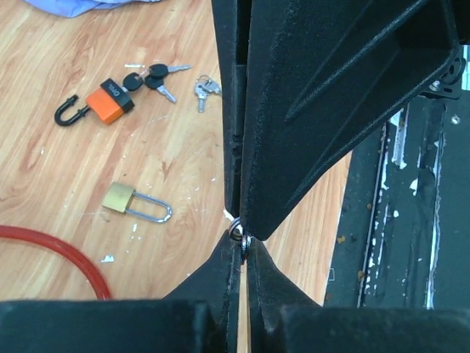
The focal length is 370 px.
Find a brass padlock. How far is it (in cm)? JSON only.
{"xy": [121, 193], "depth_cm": 39.7}
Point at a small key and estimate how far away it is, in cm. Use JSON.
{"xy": [155, 82], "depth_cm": 46.0}
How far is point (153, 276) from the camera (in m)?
0.376
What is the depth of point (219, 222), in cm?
39.8
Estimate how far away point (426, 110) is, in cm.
45.4
